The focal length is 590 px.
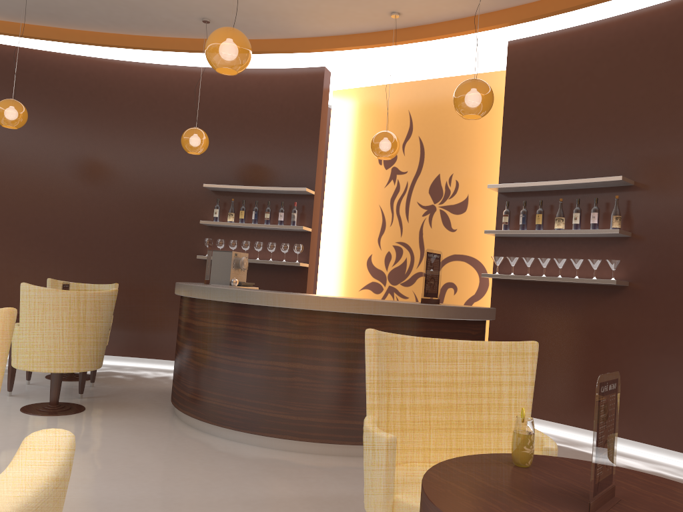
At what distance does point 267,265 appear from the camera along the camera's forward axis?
7167 millimetres

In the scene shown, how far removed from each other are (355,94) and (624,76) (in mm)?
3500

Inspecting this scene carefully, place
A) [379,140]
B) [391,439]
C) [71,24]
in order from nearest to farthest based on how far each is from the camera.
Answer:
[391,439] < [379,140] < [71,24]

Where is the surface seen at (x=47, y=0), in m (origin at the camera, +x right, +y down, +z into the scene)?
(-3.18, -2.76, 6.38)

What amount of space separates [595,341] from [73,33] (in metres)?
6.72

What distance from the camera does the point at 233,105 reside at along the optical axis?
7.40 meters

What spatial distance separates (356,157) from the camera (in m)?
7.70

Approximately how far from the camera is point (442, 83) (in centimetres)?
718

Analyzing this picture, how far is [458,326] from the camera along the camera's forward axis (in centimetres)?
449

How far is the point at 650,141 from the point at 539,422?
8.86ft

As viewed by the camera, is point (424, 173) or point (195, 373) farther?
point (424, 173)

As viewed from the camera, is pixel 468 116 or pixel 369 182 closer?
pixel 468 116

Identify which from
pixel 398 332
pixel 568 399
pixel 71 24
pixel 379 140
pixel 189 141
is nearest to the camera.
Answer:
pixel 398 332

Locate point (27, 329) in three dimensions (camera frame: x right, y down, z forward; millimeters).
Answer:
(-2377, 558, 4480)

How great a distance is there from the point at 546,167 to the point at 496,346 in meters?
3.58

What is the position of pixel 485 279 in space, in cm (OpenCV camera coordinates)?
(164, 27, 670)

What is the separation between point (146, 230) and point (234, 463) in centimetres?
434

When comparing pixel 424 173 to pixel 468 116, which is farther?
pixel 424 173

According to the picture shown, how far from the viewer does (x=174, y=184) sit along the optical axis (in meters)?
7.41

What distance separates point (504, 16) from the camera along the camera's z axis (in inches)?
227

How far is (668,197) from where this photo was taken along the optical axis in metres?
4.85

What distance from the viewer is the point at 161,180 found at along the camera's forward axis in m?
7.42

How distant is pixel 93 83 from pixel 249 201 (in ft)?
8.12
